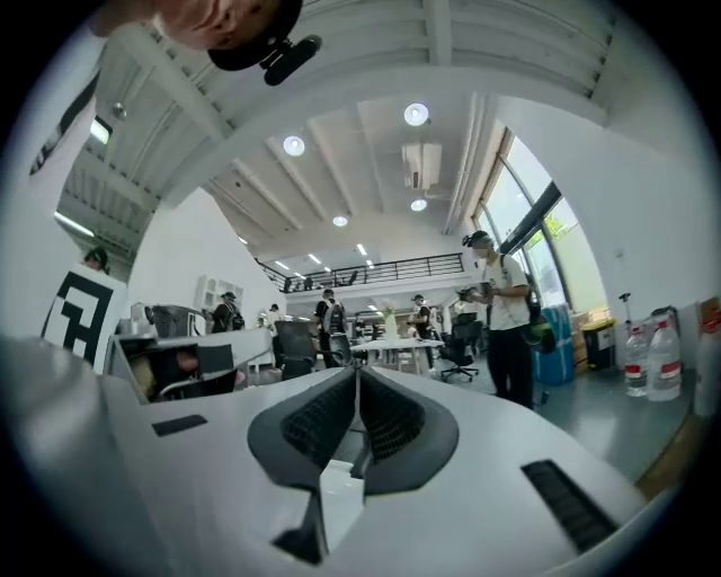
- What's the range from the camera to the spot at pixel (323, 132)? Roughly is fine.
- 3.7 metres
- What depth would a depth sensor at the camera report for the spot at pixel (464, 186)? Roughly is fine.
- 3.9 metres
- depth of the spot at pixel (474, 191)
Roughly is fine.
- 3.8 metres
